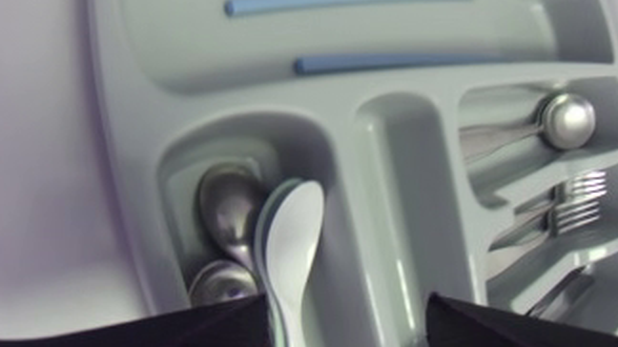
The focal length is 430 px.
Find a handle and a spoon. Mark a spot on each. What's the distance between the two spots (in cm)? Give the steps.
Handle: pixel (481, 138), depth ≈ 25.7 cm
Spoon: pixel (227, 191), depth ≈ 14.9 cm
Difference in the image plane ≈ 12.7 cm
Depth difference = 25.7 - 14.9 = 10.8 cm
Straight-line distance = √(difference in the image plane² + depth difference²) = √(12.7² + 10.8²) = 16.7 cm
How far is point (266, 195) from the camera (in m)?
0.156
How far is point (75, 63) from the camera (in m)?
0.127
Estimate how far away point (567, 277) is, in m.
0.318
